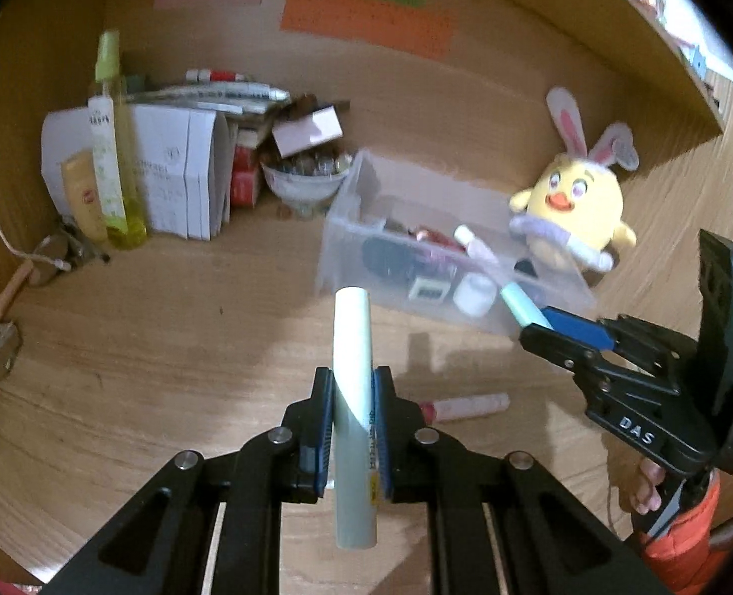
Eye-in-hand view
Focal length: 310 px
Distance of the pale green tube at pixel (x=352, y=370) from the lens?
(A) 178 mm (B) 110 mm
B
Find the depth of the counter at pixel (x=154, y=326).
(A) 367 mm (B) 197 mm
B
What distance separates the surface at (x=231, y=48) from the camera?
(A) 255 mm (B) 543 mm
A
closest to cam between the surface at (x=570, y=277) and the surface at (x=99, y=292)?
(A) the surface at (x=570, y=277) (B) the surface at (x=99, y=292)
B
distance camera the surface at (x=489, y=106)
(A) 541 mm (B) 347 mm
B
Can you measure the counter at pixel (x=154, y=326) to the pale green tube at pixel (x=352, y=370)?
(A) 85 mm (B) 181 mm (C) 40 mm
B
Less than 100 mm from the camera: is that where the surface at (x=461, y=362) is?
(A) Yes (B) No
B
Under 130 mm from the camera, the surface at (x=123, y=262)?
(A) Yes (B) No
B
